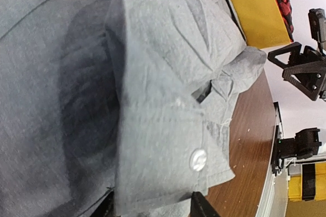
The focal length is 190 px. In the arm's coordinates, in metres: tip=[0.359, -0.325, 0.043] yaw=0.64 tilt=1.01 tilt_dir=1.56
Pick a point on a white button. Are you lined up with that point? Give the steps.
White button: pixel (197, 160)
Spot straight below the gripper: (155, 200)
Gap right in the image ≈ 0.025 m
Gap up in the image ≈ 0.023 m
Image right, in the arm's axes = (cos(yaw), sin(yaw)) = (cos(0.64), sin(0.64)) = (0.802, 0.597)
Image up, in the arm's axes = (-sin(yaw), cos(yaw)) = (-0.597, 0.802)
Move = gap right × image right + gap up × image up = 0.025 × (0.802, 0.597) + 0.023 × (-0.597, 0.802) = (0.006, 0.033) m
New position = tip + move = (0.359, -0.325) + (0.006, 0.033) = (0.365, -0.292) m
Distance to move = √(0.006² + 0.033²) = 0.034 m
Lined up (within 0.02 m)? 0.034 ≥ 0.02, so no
